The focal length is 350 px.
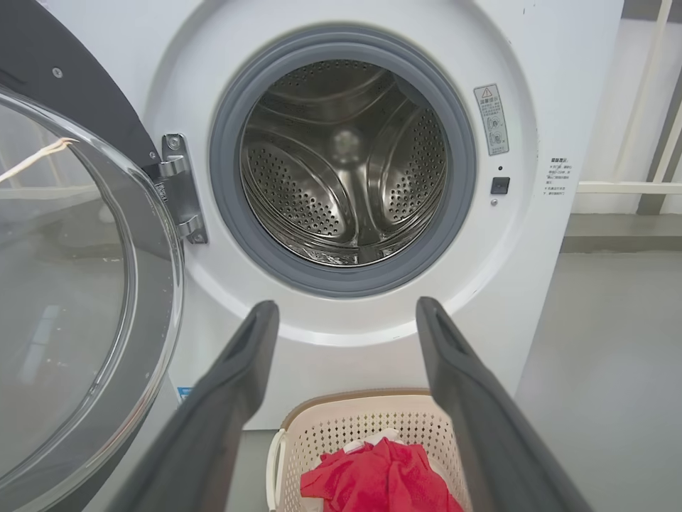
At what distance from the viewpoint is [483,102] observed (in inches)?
15.76

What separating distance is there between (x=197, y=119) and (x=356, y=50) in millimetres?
200

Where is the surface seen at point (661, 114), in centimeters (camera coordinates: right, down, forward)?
(131.6, -58.8, 132.5)

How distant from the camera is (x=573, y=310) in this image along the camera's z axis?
970 mm

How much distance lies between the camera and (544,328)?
0.887 m

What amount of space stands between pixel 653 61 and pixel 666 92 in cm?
24.5

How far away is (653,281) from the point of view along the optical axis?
109.9 centimetres

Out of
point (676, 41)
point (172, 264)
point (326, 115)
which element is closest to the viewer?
point (172, 264)

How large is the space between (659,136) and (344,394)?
1731 millimetres

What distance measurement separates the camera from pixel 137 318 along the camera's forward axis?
0.356m

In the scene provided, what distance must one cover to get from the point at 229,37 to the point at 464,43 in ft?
0.836

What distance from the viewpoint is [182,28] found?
36.8 centimetres

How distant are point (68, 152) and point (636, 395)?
101.0 centimetres

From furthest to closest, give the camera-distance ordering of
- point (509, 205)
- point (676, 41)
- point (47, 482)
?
point (676, 41) > point (509, 205) > point (47, 482)

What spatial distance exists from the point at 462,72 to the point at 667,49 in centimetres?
151.1

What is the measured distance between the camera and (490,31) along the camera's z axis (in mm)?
363

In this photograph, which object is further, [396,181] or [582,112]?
[396,181]

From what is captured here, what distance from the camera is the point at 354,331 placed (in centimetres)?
54.3

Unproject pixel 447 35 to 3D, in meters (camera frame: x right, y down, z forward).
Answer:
(0.115, -0.238, 0.373)

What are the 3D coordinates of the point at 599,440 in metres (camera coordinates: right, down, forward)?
(0.486, 0.346, 0.588)

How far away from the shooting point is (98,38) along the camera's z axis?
1.210ft

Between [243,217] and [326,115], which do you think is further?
[326,115]

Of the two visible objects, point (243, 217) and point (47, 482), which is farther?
point (243, 217)
